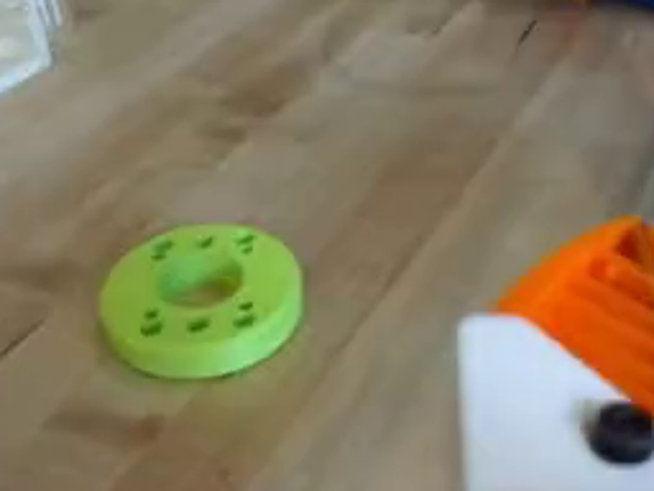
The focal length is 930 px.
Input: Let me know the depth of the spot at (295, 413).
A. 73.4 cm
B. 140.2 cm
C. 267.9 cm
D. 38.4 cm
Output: D.
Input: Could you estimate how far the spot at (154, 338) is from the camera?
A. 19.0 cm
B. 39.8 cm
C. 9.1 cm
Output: B.
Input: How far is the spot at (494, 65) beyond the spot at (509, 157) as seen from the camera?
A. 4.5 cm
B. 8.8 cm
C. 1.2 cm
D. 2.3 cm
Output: B.
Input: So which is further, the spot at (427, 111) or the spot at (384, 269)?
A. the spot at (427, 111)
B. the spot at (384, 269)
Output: A.
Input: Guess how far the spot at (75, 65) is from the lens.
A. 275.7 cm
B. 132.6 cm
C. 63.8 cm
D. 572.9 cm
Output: C.
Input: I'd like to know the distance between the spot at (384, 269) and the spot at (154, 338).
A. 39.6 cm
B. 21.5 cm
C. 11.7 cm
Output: C.
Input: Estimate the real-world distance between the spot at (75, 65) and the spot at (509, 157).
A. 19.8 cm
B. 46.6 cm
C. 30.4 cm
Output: C.
